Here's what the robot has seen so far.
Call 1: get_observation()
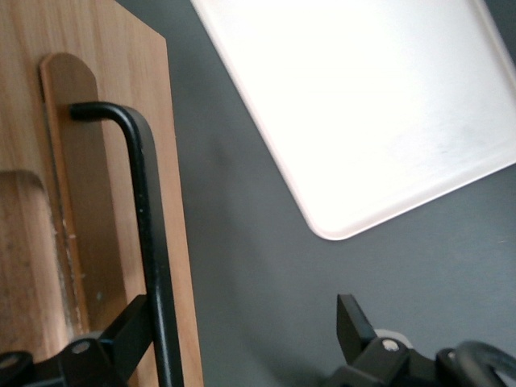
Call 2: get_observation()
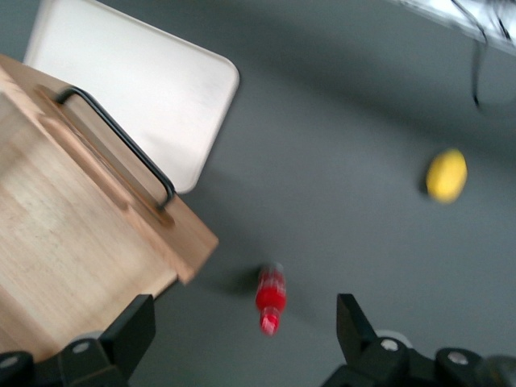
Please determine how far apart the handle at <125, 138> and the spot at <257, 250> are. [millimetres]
374 mm
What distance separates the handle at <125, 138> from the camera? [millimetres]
323 mm
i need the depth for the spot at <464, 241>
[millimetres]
611 mm
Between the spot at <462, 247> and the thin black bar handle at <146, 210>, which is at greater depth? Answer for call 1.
the spot at <462, 247>
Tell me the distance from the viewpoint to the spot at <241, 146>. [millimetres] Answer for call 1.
409 mm
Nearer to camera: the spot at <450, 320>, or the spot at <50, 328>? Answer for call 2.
the spot at <50, 328>
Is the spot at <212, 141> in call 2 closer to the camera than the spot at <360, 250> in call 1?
no
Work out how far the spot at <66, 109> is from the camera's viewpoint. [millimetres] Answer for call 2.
320 mm
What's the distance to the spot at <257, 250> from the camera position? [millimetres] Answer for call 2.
628 mm
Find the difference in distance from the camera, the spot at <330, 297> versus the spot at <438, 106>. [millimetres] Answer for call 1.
61 mm
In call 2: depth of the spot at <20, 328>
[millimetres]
430 mm
